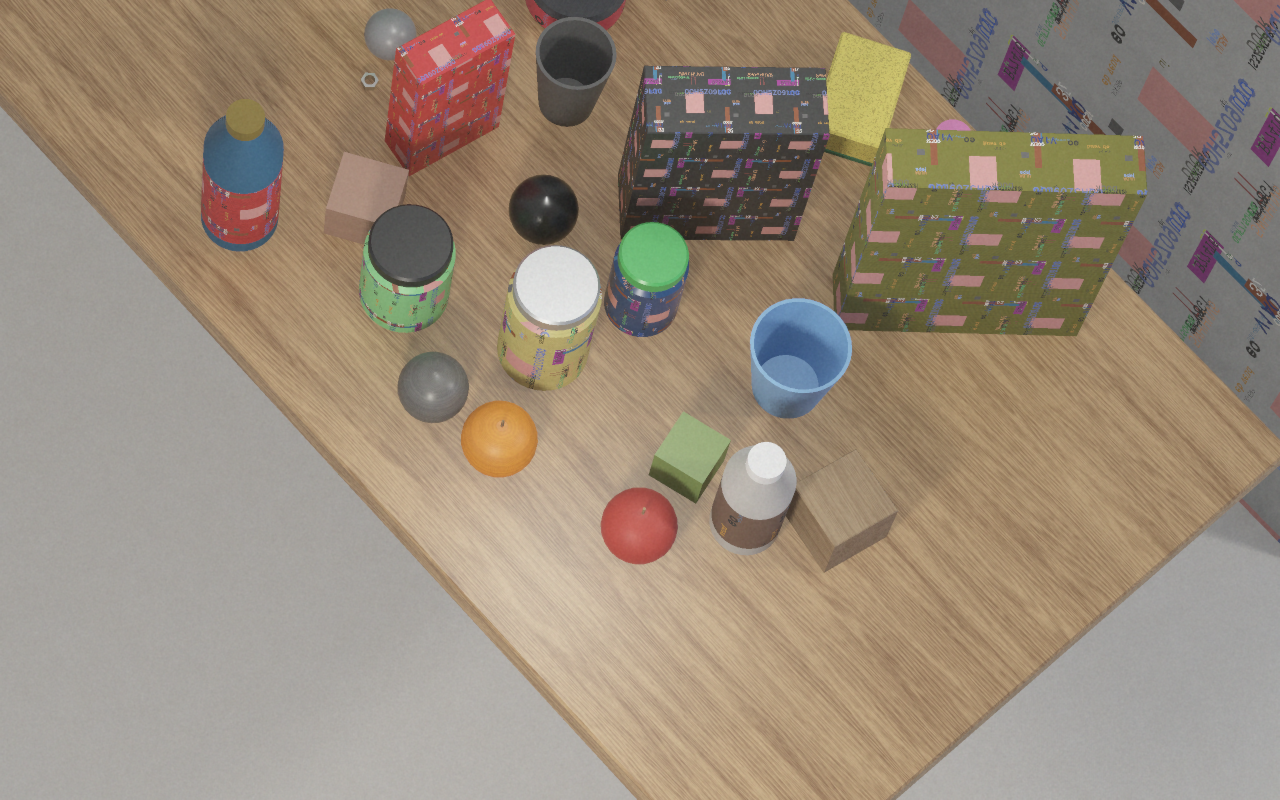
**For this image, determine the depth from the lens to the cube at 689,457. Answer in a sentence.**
The cube at 689,457 sits 3.56 m from the camera.

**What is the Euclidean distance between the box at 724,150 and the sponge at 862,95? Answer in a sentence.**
distance from the box at 724,150 to the sponge at 862,95 is roughly 0.22 m

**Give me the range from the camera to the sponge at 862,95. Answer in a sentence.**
The sponge at 862,95 is at a depth of 3.71 m.

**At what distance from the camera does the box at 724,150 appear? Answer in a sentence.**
The distance between the lens and the box at 724,150 is 3.52 m.

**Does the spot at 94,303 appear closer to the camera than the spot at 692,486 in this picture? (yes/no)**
no

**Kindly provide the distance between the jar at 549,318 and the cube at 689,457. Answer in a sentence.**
Between the jar at 549,318 and the cube at 689,457, the distance is 0.17 m.

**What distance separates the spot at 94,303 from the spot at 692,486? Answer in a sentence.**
In the real scene, the spot at 94,303 and the spot at 692,486 are separated by 0.95 m, point to point.

